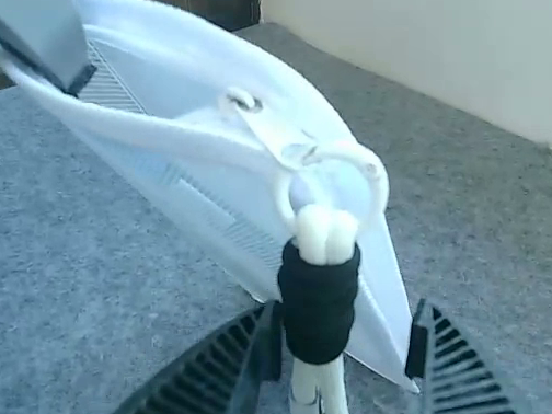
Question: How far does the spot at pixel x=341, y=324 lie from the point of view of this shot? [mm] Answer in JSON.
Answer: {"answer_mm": 117}

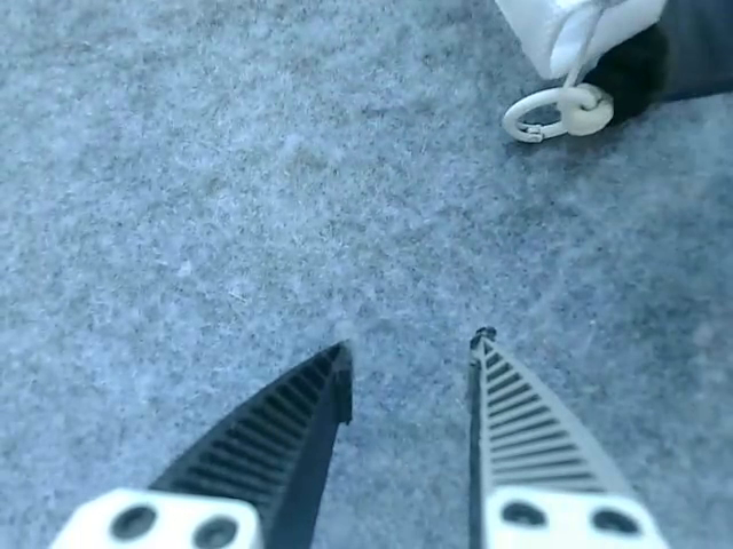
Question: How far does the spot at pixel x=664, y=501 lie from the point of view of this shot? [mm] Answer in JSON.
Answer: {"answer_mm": 126}

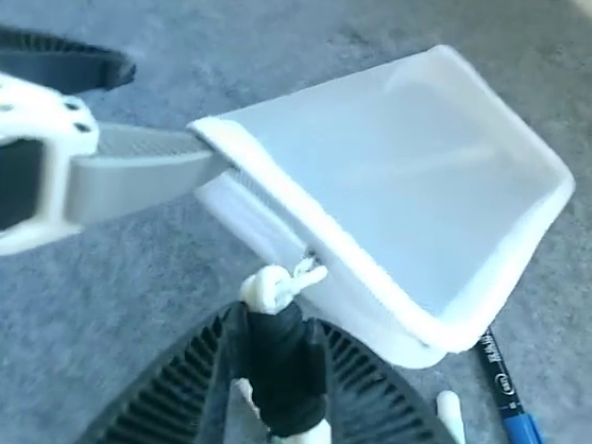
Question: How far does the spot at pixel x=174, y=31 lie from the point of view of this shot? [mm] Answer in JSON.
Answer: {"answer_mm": 320}

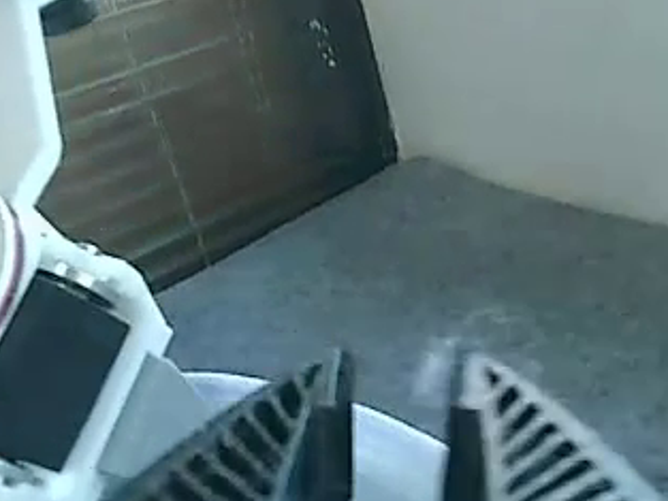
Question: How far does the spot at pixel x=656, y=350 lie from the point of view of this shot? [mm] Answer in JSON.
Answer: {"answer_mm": 516}

